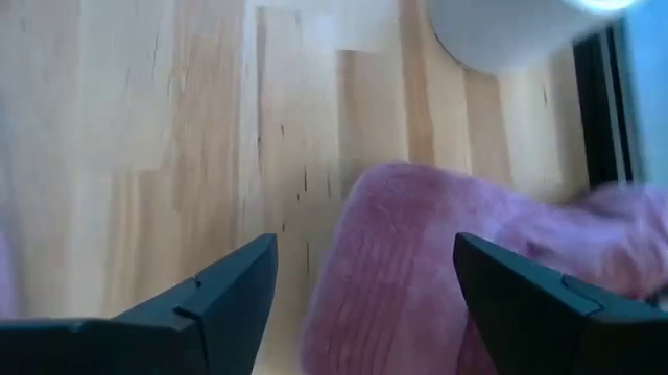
Vertical direction of the white plant pot located at (x=513, y=25) from the hat located at (x=438, y=245) in the frame: up
To bring the white plant pot located at (x=513, y=25) to the horizontal middle of the image, push it to the left.
Decreasing the gripper's distance from the hat located at (x=438, y=245) requires a lateral move to the right.
